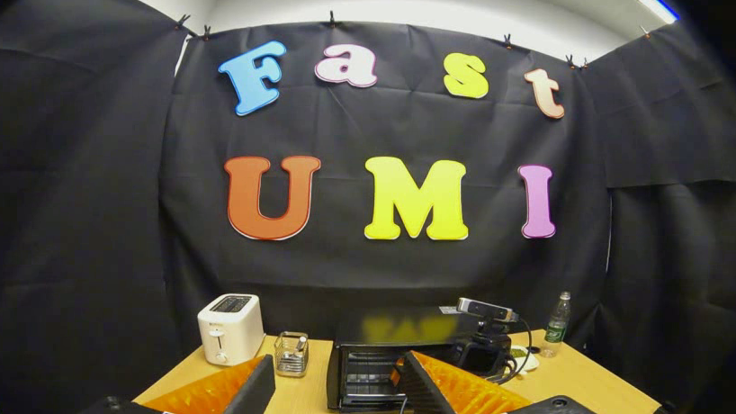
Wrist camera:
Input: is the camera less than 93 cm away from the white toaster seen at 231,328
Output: yep
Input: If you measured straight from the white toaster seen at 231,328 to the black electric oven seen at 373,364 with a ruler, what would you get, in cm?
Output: About 32.4 cm apart.
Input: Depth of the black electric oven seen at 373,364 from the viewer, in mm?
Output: I'd estimate 535 mm.
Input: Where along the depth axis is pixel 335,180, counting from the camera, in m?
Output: Estimated at 0.866 m.
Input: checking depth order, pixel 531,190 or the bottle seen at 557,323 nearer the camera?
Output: The bottle seen at 557,323 sits closer.
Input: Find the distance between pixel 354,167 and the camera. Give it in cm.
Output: Depth: 88.4 cm.
